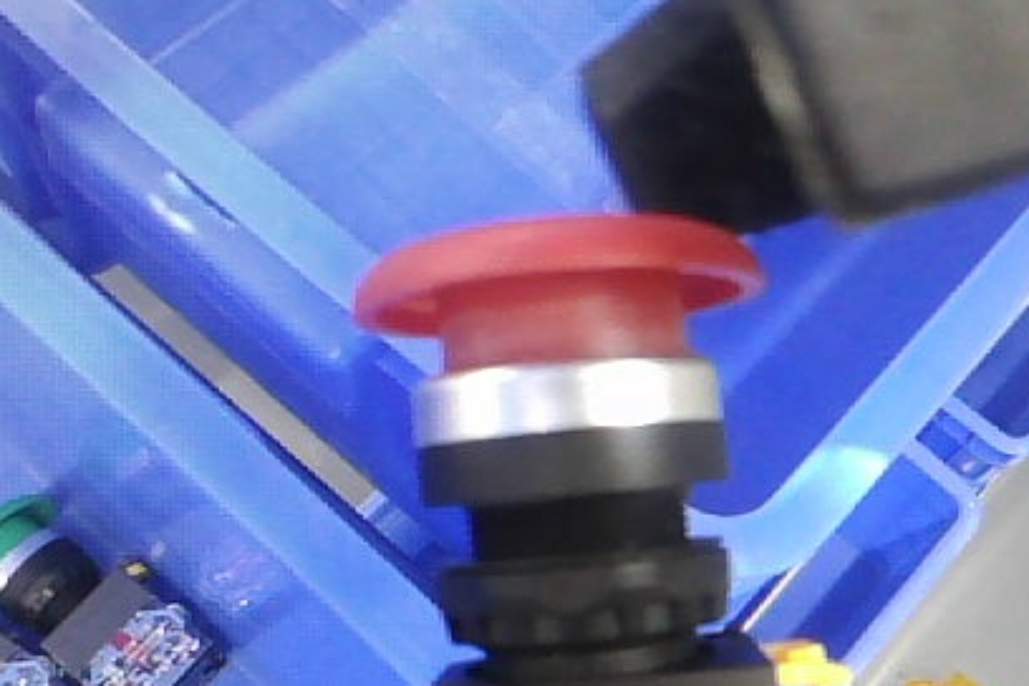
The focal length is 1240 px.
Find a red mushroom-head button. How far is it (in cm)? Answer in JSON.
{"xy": [556, 276], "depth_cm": 10.2}
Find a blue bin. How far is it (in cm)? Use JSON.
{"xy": [177, 430], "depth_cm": 26.1}
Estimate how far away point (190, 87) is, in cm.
44.2
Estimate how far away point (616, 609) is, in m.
0.104
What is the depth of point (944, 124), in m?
0.103
